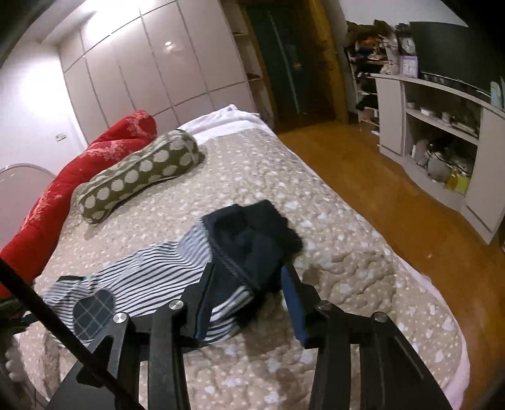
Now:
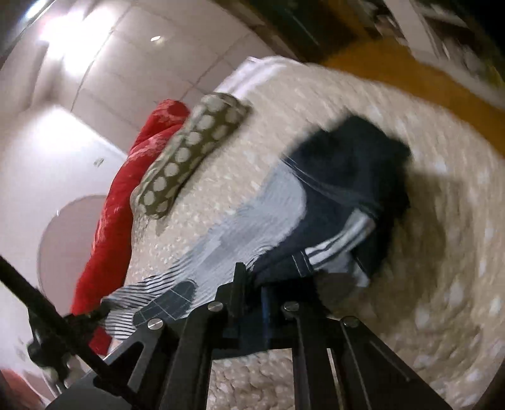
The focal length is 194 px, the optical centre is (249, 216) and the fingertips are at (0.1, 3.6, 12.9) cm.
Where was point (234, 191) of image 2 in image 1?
[160, 230]
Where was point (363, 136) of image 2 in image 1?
[265, 227]
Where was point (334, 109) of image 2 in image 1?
[263, 192]
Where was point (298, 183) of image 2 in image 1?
[209, 246]
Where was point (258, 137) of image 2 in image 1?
[196, 189]
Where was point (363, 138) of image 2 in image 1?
[263, 231]
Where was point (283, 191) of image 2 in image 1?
[197, 247]
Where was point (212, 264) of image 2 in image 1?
[130, 285]
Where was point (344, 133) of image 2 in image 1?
[251, 218]
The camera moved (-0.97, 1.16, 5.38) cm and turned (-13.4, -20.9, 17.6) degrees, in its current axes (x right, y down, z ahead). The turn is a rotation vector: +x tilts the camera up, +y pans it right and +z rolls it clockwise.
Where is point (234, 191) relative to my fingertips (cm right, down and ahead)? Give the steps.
Same point in image 1: (160, 230)
Lens distortion: small
Corrected for the turn = (160, 230) rotated by (13.4, 20.9, -17.6) degrees = (236, 199)
Disparity in y = 199 - 191 = 8 px, too small to triangulate
Estimated depth ~ 29.8 cm
Right of the camera = (x - centre x) * depth / focal length = (234 - 249) * 29.8 / 194 = -2.3 cm
Down from the camera = (y - centre y) * depth / focal length = (191 - 216) * 29.8 / 194 = -3.8 cm
Offset = (right, down, depth) - fingertips = (-2.3, -3.8, 29.8) - (0.1, 3.6, 12.9) = (-2.4, -7.4, 16.9) cm
Between the fingers? no
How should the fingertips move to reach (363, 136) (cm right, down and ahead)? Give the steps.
Same point in image 1: (265, 227)
Lens distortion: too large to triangulate
Estimated depth ~ 12.1 cm
Right of the camera ~ 8.8 cm
Down from the camera ~ -6.2 cm
Offset = (right, down, depth) - fingertips = (8.8, -6.2, 12.1) - (0.1, 3.6, 12.9) = (8.7, -9.8, -0.8) cm
Between the fingers? no
